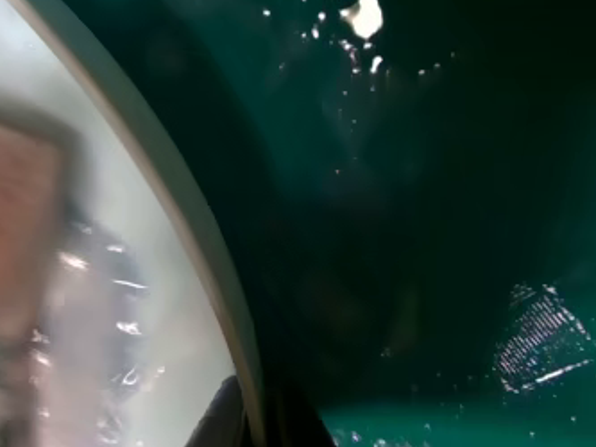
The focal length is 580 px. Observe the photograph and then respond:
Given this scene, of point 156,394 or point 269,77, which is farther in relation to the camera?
point 156,394

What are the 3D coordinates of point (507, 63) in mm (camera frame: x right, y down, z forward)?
(25, -20, 71)

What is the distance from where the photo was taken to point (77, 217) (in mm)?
94

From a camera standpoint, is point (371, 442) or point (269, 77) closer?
point (269, 77)

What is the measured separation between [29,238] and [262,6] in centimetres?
5.1

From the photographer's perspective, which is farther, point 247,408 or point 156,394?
point 156,394

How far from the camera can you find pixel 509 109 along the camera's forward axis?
74 mm

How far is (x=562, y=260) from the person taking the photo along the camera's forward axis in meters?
0.080

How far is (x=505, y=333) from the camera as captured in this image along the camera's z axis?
3.43 inches

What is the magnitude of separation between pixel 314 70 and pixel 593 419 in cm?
6.5

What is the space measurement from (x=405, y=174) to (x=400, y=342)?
0.028m

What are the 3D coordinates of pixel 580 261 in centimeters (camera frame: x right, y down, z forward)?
(3.7, 0.5, 8.0)

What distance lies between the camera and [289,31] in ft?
0.248

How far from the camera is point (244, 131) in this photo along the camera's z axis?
83mm

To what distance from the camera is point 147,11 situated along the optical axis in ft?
0.258

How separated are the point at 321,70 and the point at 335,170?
1.4 cm

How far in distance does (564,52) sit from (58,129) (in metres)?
0.071

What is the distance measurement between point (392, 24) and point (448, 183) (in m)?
0.022

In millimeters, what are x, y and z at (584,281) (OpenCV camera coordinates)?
(38, 8, 81)

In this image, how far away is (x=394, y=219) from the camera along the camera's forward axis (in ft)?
0.274

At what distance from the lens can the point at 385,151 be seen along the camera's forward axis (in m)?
0.080
